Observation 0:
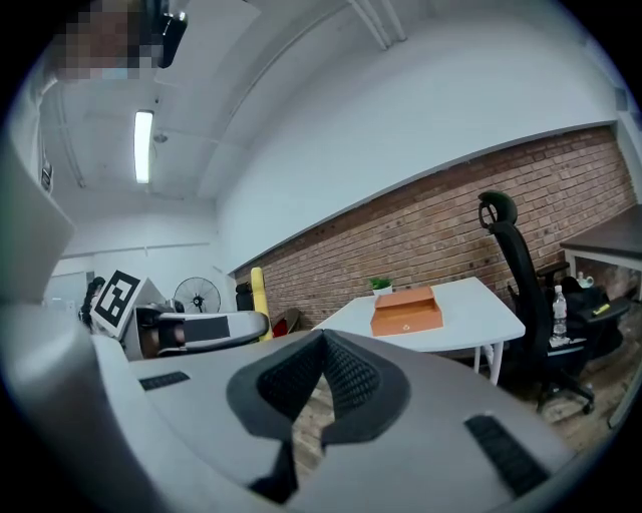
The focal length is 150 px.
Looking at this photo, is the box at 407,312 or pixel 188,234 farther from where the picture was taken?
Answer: Pixel 188,234
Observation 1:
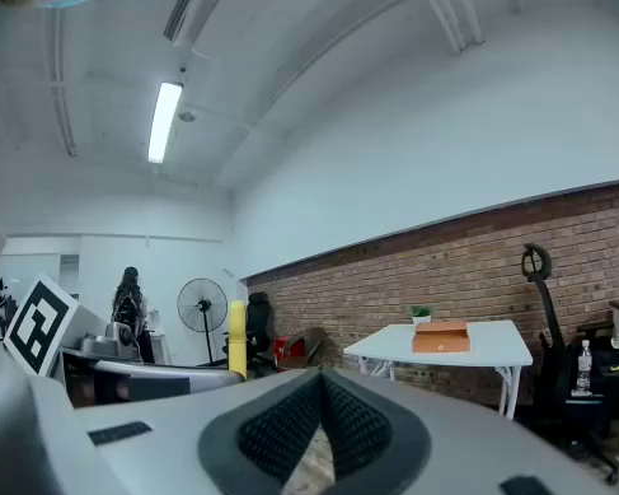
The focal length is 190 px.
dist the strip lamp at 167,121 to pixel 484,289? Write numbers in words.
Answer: Three hundred twenty centimetres
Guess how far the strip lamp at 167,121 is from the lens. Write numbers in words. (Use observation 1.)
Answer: One hundred sixty-six centimetres
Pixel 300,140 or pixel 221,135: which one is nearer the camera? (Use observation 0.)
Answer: Pixel 300,140
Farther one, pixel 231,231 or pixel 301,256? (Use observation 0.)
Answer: Pixel 231,231
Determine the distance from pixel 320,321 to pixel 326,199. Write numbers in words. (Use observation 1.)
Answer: One hundred thirty centimetres
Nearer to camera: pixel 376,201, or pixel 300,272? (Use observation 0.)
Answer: Pixel 376,201
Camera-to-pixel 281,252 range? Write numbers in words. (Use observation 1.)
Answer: Two hundred forty-one centimetres
